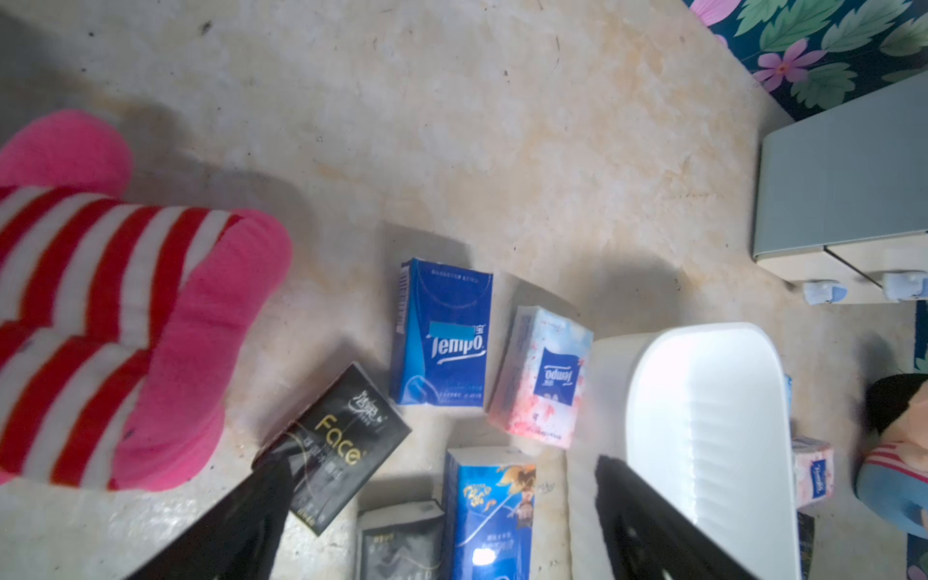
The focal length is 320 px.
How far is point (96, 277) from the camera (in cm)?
9.2
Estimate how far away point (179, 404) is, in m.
0.101
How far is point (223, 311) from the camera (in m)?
0.113
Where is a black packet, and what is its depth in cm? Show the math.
Pixel: (346, 433)
Edges: (302, 413), (366, 481)
Apparent span = √((366 − 302)² + (481 − 413)²) = 93 px
Real span ≈ 4.5 cm
Distance from the camera = focal length × real span / apparent span = 320 × 4.5 / 93 = 15.5 cm
